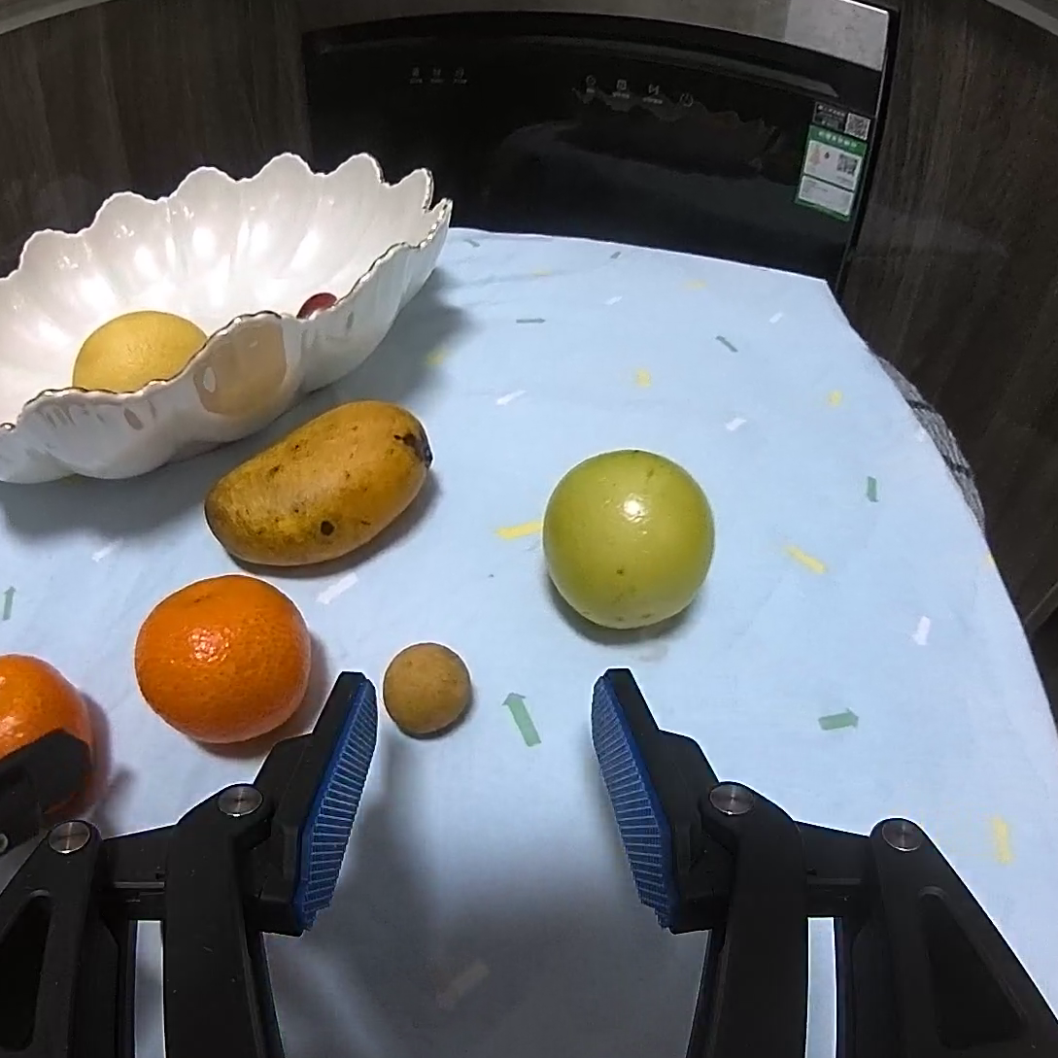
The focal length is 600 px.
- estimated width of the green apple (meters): 0.045
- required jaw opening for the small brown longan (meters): 0.023
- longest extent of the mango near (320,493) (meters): 0.073
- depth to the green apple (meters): 0.145
